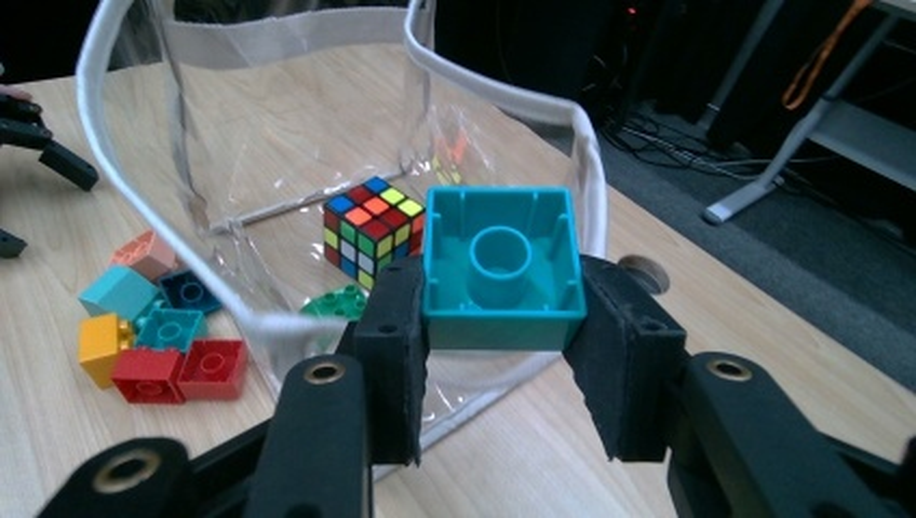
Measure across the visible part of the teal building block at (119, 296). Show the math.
Real span ≈ 3.5 cm
Edge pixels: (102, 277), (139, 319)
Apparent span = √((139 - 102)² + (319 - 277)²) = 56 px
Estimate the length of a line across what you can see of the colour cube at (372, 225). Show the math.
Real span ≈ 7.9 cm
Edge pixels: (328, 260), (407, 199)
Apparent span = √((407 - 328)² + (260 - 199)²) = 100 px
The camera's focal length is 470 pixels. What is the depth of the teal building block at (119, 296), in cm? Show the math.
Distance from the camera = focal length · real span / apparent span = 470 · 3.5 / 56 = 29.4 cm
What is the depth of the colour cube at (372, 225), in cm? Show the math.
Distance from the camera = focal length · real span / apparent span = 470 · 7.9 / 100 = 37.1 cm
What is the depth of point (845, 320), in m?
1.377
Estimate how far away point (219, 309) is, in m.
0.335
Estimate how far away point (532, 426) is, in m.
0.311
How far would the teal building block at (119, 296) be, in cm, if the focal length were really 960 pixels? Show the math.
Distance from the camera = focal length · real span / apparent span = 960 · 3.5 / 56 = 60.0 cm
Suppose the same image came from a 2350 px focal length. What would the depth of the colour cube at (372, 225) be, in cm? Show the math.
Distance from the camera = focal length · real span / apparent span = 2350 · 7.9 / 100 = 185.7 cm
